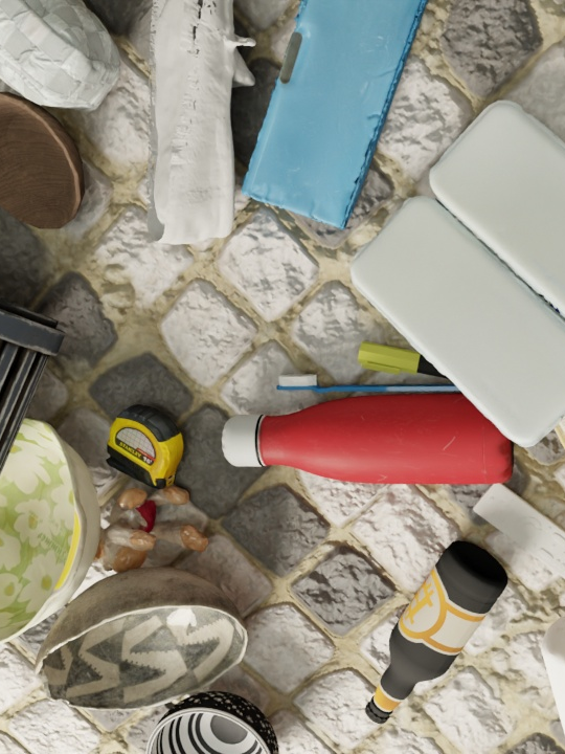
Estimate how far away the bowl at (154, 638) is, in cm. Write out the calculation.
Opposite edges: (38, 669), (235, 607)
Actual size parallel to the image plane: about 18.1 cm
Size in pixels = sqrt((235 - 38)^2 + (669 - 607)^2) = 207 px
Focal length: about 960 px
Distance = focal length * actual size / size in pixels = 960 * 18.1 / 207 = 83.9 cm
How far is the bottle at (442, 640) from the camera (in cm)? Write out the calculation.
Opposite edges: (487, 551), (369, 718)
Actual size parallel to the image plane: about 17.7 cm
Size in pixels = sqrt((487 - 369)^2 + (718 - 551)^2) = 204 px
Distance = focal length * actual size / size in pixels = 960 * 17.7 / 204 = 83.3 cm
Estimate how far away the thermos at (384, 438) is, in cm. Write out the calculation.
Opposite edges: (221, 442), (513, 444)
Actual size parallel to the image plane: about 23.8 cm
Size in pixels = sqrt((513 - 221)^2 + (444 - 442)^2) = 292 px
Distance = focal length * actual size / size in pixels = 960 * 23.8 / 292 = 78.2 cm
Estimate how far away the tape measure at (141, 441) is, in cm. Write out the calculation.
Opposite edges: (148, 405), (149, 486)
Actual size parallel to the image plane: about 7.0 cm
Size in pixels = sqrt((149 - 148)^2 + (486 - 405)^2) = 81 px
Distance = focal length * actual size / size in pixels = 960 * 7.0 / 81 = 83.0 cm
